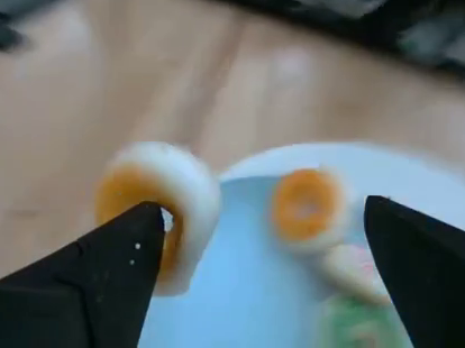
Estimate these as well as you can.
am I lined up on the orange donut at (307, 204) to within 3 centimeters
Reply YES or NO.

NO

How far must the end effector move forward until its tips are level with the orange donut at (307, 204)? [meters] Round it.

Looks like 0.08 meters.

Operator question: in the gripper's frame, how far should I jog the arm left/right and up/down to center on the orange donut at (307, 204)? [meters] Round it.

Shift 0.03 meters right and 0.04 meters down.

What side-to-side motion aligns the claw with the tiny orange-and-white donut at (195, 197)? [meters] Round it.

That's 0.02 meters left.

